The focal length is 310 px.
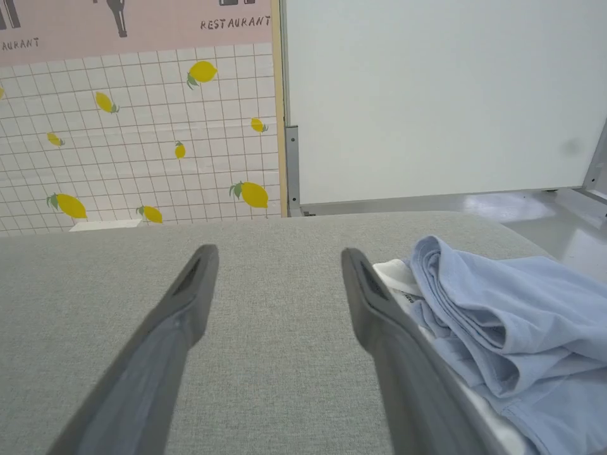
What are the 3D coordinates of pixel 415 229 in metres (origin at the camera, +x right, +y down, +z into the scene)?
(0.153, 0.003, 0.447)

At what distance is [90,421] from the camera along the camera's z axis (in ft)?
0.161

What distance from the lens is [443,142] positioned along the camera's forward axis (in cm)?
115.3

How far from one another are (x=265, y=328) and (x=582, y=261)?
115.5 centimetres

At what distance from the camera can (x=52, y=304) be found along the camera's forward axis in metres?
0.287

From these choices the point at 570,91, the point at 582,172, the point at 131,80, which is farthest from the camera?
the point at 582,172

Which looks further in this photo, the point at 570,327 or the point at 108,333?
the point at 108,333

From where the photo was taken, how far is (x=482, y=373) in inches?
8.50

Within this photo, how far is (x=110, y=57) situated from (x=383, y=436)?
962mm

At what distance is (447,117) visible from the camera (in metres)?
1.112

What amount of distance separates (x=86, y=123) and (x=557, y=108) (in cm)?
153.0

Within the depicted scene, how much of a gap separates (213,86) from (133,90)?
0.717ft

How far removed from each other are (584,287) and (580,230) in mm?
1098

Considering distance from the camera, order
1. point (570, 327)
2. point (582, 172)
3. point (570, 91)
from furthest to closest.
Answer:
point (582, 172)
point (570, 91)
point (570, 327)

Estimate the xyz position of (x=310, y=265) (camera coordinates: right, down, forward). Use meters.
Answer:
(0.008, 0.044, 0.355)

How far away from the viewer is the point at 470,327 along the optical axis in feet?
0.766

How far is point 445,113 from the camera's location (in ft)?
3.625

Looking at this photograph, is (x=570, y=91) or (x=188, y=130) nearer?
(x=188, y=130)

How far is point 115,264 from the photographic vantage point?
0.354 meters

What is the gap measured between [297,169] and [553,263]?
853 mm

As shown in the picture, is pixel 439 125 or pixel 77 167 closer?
pixel 77 167

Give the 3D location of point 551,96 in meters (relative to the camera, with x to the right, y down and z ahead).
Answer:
(0.839, -0.446, 1.120)

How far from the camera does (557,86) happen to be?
3.624 feet
